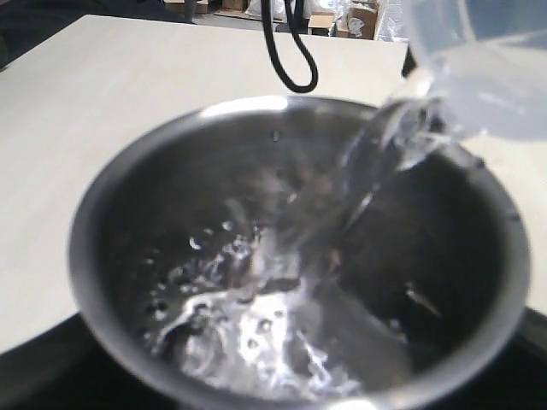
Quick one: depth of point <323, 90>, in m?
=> around 0.443 metres
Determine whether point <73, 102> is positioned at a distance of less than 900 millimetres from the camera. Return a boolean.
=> true
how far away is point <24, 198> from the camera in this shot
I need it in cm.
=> around 27.0 centimetres
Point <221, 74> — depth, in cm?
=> around 45.8 centimetres
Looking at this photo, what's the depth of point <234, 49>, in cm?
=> around 52.5 centimetres
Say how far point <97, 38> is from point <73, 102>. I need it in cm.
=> around 17.7 centimetres
